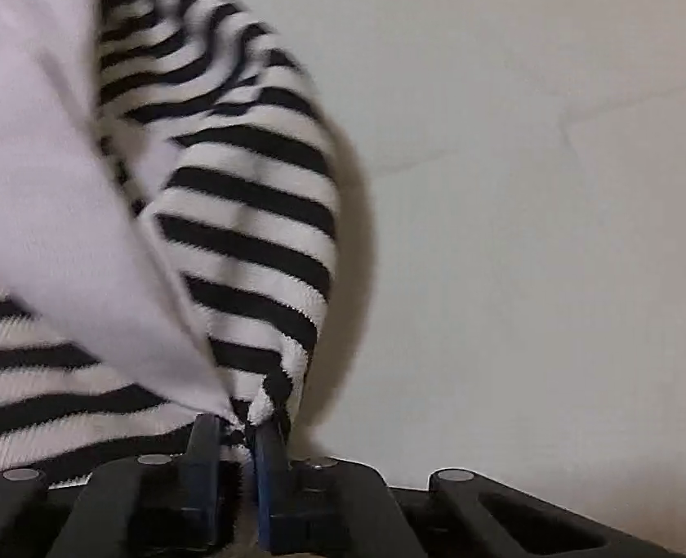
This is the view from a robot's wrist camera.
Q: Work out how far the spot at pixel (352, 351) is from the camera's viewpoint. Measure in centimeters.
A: 19.3 centimeters.
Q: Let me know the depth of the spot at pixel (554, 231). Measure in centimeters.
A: 20.7 centimeters.
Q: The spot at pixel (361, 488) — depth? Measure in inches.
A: 3.5 inches.
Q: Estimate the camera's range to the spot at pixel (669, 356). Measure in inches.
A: 7.3 inches.
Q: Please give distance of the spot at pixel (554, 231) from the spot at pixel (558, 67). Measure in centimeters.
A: 8.1 centimeters.
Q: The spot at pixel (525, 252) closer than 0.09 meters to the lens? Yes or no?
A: No.
